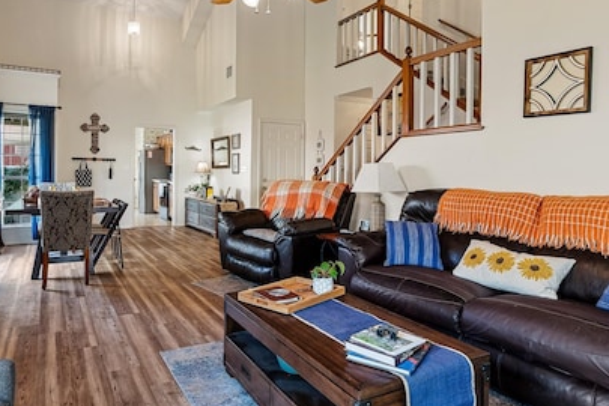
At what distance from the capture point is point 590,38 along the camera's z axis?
9.70ft

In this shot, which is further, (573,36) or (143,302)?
(143,302)

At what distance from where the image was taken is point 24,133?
6552mm

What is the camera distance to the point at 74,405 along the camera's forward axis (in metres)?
2.13

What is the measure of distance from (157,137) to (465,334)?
10174mm

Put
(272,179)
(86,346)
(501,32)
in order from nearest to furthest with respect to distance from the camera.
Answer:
(86,346)
(501,32)
(272,179)

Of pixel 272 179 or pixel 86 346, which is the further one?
pixel 272 179

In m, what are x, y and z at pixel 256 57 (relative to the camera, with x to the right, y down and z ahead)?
(-0.79, -2.35, 6.55)

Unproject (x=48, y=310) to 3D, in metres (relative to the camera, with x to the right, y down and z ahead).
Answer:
(-2.14, 0.89, 3.43)

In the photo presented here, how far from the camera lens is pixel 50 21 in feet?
23.0

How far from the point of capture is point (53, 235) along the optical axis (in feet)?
13.1

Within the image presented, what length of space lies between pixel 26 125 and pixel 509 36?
7000 millimetres

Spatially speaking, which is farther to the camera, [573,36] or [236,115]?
[236,115]

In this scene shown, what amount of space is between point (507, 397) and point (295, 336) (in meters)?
1.26

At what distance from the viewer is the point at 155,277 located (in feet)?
14.8

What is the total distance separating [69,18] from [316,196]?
20.0 ft

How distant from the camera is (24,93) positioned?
623 centimetres

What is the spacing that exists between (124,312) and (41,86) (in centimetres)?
491

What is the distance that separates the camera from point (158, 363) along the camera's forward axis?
2.60 m

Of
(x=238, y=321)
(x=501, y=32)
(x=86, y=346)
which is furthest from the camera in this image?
(x=501, y=32)

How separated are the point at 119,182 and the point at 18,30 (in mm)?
3156

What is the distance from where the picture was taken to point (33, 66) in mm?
6875

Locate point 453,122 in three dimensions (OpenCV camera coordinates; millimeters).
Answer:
(1337, -747, 3899)
